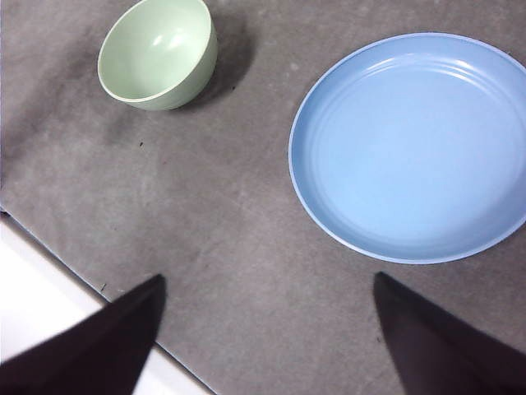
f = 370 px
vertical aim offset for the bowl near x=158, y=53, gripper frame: Up by 7.0 cm
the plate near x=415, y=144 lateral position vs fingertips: Right by 12.3 cm
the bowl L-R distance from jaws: Left by 13.2 cm
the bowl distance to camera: 44.0 cm
